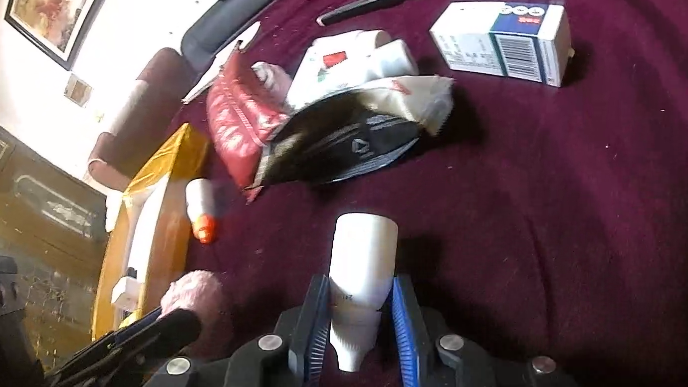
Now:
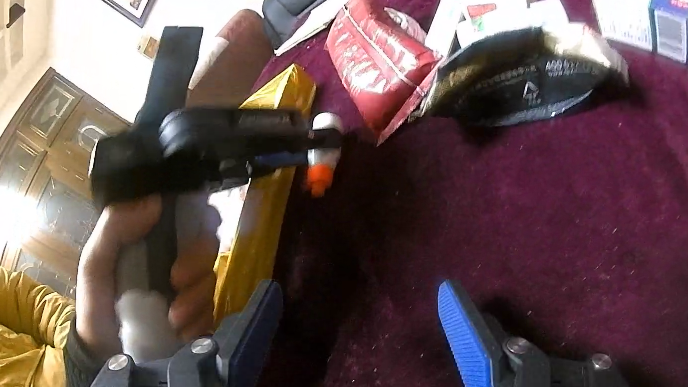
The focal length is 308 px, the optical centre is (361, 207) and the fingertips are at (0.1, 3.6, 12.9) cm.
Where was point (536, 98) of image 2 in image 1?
[368, 152]
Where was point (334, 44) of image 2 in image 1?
[210, 107]
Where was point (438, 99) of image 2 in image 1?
[270, 170]
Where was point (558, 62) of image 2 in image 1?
[377, 117]
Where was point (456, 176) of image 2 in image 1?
[302, 232]
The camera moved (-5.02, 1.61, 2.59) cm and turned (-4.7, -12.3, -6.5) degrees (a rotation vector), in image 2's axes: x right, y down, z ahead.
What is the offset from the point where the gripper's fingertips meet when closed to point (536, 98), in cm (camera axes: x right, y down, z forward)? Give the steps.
In image 1: (368, 152)
Lens distortion: too large to triangulate
Depth ≈ 13.5 cm
Right of the camera ≈ 9.1 cm
Down from the camera ≈ -5.7 cm
From the fingertips = (right, down, depth) - fingertips = (9.1, -5.7, 13.5) - (0.1, 3.6, 12.9) = (9.0, -9.3, 0.6) cm
Between the fingers? no
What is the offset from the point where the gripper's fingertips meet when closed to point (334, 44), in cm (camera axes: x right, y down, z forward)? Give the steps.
In image 1: (210, 107)
Lens distortion: too large to triangulate
Depth ≈ 24.7 cm
Right of the camera ≈ -2.4 cm
Down from the camera ≈ -14.5 cm
From the fingertips = (right, down, depth) - fingertips = (-2.4, -14.5, 24.7) - (0.1, 3.6, 12.9) = (-2.5, -18.1, 11.8) cm
Between the fingers? no
